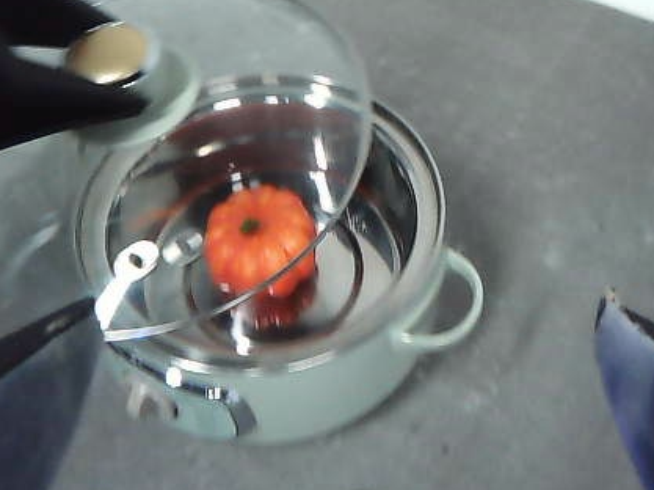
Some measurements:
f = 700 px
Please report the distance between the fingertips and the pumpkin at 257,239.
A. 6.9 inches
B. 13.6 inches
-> B
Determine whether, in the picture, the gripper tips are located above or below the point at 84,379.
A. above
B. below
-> A
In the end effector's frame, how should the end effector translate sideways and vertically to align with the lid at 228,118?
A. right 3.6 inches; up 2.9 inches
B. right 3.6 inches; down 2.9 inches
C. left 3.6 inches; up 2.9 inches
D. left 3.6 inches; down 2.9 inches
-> D
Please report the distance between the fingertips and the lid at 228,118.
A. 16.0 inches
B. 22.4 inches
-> A
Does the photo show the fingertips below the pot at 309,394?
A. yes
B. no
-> B
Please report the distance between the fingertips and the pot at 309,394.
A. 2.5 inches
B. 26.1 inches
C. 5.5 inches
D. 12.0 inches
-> D
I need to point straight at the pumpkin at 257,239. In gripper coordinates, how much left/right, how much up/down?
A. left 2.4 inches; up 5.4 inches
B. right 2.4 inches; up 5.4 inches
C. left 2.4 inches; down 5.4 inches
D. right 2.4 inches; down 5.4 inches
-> C
